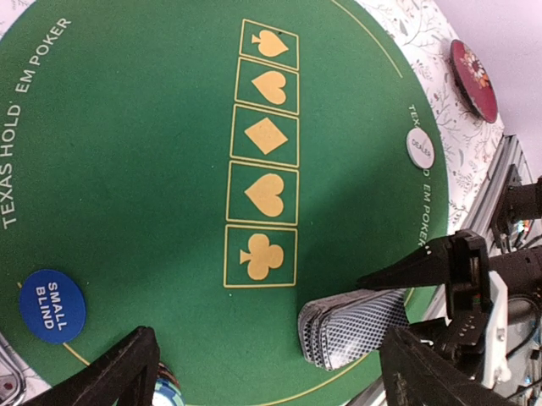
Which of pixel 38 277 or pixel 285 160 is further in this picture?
pixel 285 160

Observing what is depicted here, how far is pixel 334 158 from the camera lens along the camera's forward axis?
0.239 m

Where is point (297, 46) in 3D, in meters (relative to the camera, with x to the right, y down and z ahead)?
(0.027, -0.143, 0.242)

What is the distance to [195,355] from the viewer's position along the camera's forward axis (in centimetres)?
17.3

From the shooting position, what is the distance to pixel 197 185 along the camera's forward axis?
19.0 cm

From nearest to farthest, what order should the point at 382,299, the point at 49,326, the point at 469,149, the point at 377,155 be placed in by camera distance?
the point at 49,326, the point at 382,299, the point at 377,155, the point at 469,149

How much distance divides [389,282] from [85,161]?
0.228 meters

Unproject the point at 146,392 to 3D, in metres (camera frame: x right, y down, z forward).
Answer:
(-0.043, 0.067, 0.079)

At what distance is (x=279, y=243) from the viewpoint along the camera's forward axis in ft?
0.685

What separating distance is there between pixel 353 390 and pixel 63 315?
24.5 cm

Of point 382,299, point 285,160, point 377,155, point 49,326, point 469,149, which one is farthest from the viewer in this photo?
point 469,149

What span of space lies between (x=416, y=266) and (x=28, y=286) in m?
0.263

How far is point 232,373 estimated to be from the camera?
0.181 metres

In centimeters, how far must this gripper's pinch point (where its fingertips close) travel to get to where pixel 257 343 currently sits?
11.1

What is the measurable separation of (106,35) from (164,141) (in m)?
0.104

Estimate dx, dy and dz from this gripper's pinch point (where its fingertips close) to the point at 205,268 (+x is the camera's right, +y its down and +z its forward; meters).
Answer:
(-0.042, -0.006, 0.091)

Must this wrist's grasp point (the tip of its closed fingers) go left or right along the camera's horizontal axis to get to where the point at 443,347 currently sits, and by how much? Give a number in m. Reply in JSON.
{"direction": "right", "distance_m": 0.080}

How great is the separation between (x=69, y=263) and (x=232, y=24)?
226 mm

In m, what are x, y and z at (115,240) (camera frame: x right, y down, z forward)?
(-0.097, 0.026, 0.164)

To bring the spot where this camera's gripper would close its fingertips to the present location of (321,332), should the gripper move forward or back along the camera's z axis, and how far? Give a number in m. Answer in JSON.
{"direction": "forward", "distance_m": 0.089}

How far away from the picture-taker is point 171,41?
19.4cm

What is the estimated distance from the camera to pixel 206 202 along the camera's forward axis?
0.191 metres

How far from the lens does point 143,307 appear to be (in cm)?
16.5

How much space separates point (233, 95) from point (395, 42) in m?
0.248

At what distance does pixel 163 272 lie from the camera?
17.3cm

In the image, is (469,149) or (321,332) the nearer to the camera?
(321,332)
